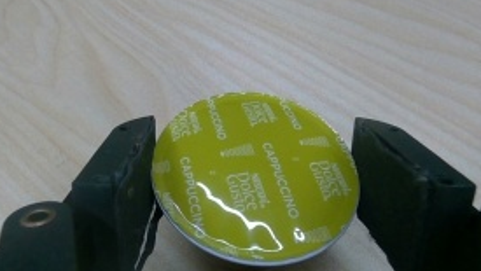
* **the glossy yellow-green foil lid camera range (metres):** 0.081
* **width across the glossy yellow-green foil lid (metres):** 0.045
